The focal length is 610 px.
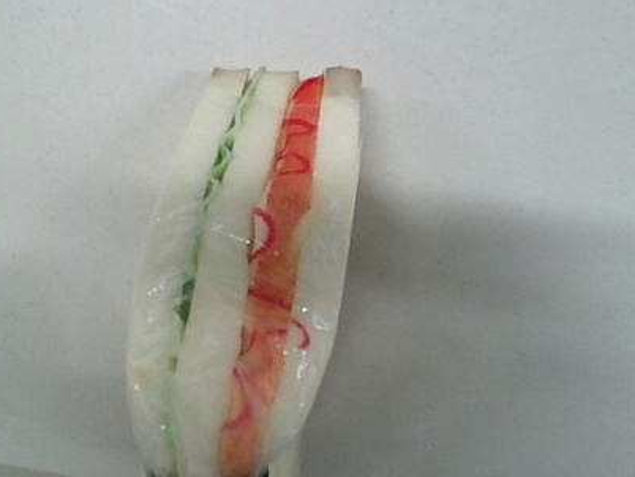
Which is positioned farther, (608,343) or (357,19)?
(608,343)

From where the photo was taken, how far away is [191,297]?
12.7 centimetres

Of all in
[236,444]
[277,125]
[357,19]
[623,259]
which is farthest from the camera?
[623,259]

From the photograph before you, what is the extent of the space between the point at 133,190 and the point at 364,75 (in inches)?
3.47

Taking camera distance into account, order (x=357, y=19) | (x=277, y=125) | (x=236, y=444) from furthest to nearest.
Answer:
(x=357, y=19) → (x=277, y=125) → (x=236, y=444)

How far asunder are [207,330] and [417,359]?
125 millimetres

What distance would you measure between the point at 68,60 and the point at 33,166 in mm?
39

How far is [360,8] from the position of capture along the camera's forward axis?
0.20 metres

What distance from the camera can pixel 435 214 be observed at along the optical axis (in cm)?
21.7

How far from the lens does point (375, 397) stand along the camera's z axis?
0.767 ft

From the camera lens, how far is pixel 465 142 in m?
0.21

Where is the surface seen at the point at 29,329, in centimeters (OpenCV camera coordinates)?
(-11.0, 3.5, 22.4)

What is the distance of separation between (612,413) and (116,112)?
0.695ft

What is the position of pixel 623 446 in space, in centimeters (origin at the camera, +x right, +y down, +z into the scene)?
(11.6, 7.9, 24.1)

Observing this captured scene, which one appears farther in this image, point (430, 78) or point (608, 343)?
point (608, 343)

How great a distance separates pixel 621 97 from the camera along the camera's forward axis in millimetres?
209

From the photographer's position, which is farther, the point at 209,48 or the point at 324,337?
the point at 209,48

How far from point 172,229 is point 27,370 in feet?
0.44

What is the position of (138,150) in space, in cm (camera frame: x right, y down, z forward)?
(-6.2, -3.0, 20.9)

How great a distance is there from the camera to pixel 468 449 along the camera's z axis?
24.0cm

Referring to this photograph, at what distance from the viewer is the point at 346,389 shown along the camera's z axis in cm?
23.3

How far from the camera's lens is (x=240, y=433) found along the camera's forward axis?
0.12 m

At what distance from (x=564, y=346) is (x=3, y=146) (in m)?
0.21
